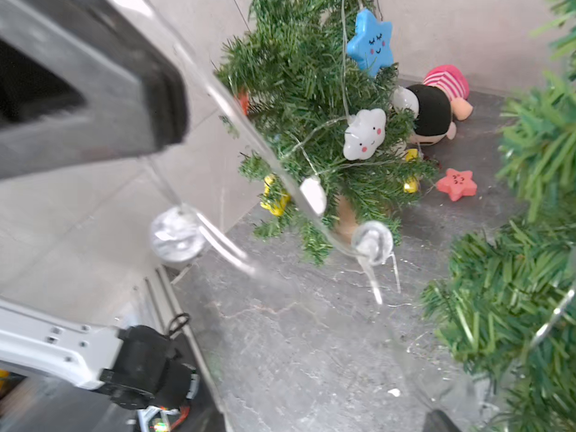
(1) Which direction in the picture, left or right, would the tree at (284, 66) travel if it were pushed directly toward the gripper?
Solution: right
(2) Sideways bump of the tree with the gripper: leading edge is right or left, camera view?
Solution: left
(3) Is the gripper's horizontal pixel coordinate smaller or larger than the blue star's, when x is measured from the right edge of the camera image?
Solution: larger
